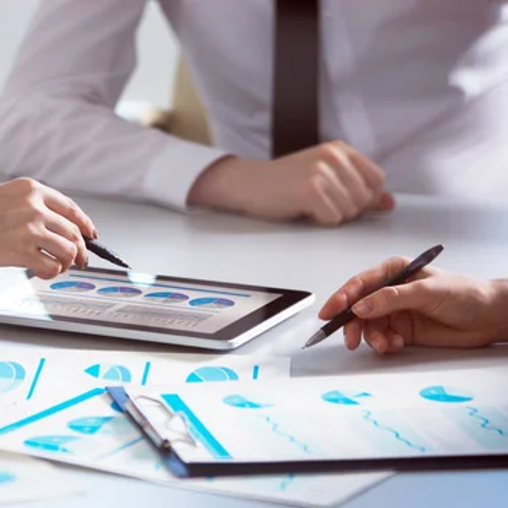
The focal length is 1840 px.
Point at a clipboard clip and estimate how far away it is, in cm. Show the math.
Position in the image: (167, 427)
Edge pixels: (129, 401), (196, 446)
Size in the image = √((196 - 129)² + (446 - 401)²) = 81 px
True size ≈ 5.1 cm
Depth = focal length × true size / size in the image = 1840 × 5.1 / 81 = 115.9 cm
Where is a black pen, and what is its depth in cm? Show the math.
Position in the image: (390, 281)
Edge pixels: (301, 348), (442, 246)
Size in the image = √((442 - 301)² + (348 - 246)²) = 174 px
True size ≈ 12.7 cm
Depth = focal length × true size / size in the image = 1840 × 12.7 / 174 = 134.3 cm
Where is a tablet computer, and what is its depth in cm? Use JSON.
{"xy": [136, 306], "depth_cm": 139.0}
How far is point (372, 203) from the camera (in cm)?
172.3
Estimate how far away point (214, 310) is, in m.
1.385
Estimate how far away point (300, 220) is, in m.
1.720
